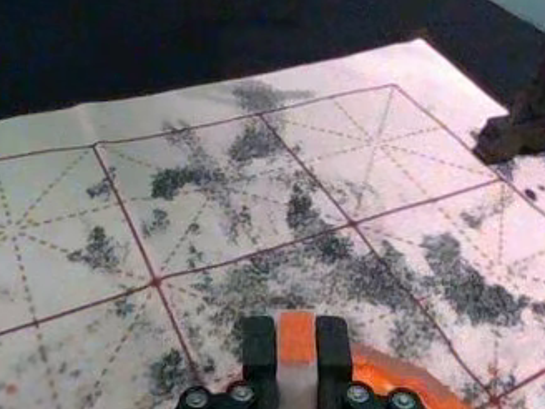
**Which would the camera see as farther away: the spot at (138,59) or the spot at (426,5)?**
the spot at (426,5)

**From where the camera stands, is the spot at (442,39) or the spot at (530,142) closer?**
the spot at (530,142)

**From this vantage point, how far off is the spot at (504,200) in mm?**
around 341 millimeters

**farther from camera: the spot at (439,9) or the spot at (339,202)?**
the spot at (439,9)

